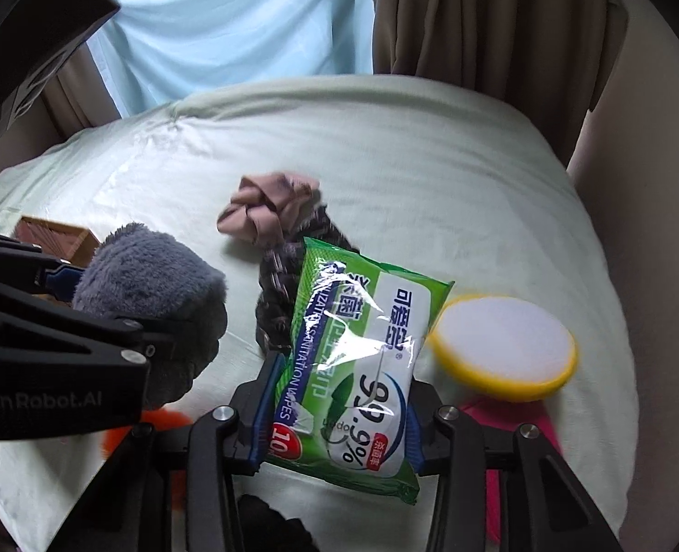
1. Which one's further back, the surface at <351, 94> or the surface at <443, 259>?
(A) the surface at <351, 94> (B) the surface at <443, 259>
(A) the surface at <351, 94>
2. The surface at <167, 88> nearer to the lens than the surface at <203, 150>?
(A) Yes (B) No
(B) No
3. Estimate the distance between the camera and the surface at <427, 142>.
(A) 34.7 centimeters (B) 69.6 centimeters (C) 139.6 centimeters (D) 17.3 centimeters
(A) 34.7 centimeters
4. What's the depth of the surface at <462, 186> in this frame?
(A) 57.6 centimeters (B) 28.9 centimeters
(B) 28.9 centimeters
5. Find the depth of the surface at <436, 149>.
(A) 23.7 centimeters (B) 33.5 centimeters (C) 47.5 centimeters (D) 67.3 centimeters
(B) 33.5 centimeters
